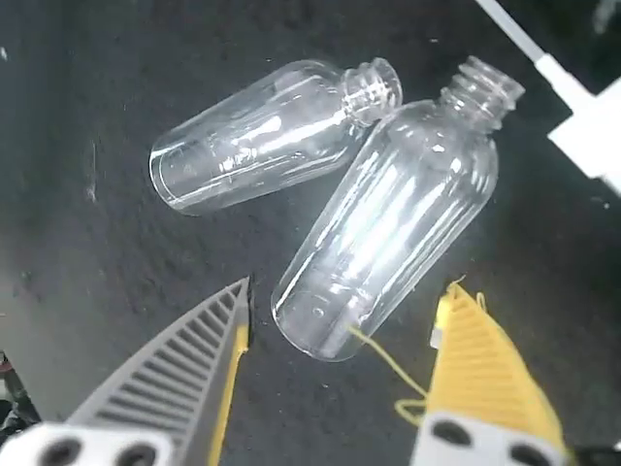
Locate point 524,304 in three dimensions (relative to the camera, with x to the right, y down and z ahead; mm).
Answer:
(82, 28, 162)

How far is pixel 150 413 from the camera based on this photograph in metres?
0.08

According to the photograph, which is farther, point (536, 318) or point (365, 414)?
point (365, 414)

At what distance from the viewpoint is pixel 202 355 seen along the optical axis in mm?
103

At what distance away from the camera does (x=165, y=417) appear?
83 millimetres

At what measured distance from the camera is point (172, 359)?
0.324 ft

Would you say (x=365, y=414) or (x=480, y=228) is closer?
(x=480, y=228)

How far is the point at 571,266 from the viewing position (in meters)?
0.15

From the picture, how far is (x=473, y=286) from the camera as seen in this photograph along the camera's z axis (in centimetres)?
17.4

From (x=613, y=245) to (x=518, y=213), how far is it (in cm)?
3.0

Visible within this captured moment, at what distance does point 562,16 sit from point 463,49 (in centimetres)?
3.2

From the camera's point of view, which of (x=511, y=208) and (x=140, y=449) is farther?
(x=511, y=208)

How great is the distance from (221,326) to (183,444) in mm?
38

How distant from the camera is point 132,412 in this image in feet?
0.27

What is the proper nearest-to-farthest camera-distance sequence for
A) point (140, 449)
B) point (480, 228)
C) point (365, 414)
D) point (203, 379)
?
point (140, 449)
point (203, 379)
point (480, 228)
point (365, 414)

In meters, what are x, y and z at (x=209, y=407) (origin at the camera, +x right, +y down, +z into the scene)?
(-0.019, 0.038, 0.093)

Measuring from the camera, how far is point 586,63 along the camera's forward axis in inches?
5.29

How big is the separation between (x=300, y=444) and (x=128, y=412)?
0.21 metres

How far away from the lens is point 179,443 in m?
0.08

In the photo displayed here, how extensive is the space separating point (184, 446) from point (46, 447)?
2.2cm

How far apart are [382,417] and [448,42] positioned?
0.566 ft

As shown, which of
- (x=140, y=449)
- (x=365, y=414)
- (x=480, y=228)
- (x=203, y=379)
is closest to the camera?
(x=140, y=449)

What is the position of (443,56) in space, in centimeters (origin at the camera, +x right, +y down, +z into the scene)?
(5.3, -6.3, 16.4)
